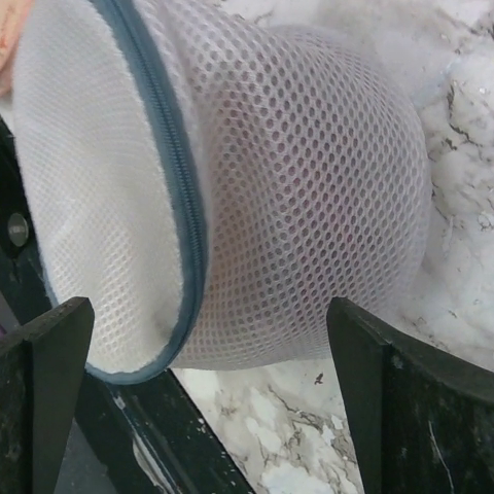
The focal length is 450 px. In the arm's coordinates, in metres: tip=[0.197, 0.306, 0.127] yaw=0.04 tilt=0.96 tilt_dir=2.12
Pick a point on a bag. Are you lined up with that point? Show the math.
Bag: pixel (219, 138)
Going straight down, the gripper lands at: (207, 304)
Offset right in the image ~ 0.012 m
Offset up in the image ~ 0.053 m
Image right, in the arm's axes = (cos(yaw), sin(yaw)) = (cos(0.04), sin(0.04)) = (0.999, 0.040)
Image up, in the arm's axes = (-sin(yaw), cos(yaw)) = (-0.040, 0.999)
Move = offset right * image right + offset up * image up = 0.012 * (0.999, 0.040) + 0.053 * (-0.040, 0.999) = (0.010, 0.053) m
New position = tip + move = (0.197, 0.306) + (0.010, 0.053) = (0.207, 0.359) m
Distance to move = sqrt(0.010**2 + 0.053**2) = 0.054 m
Lined up (within 0.02 m)? 0.054 >= 0.02, so no
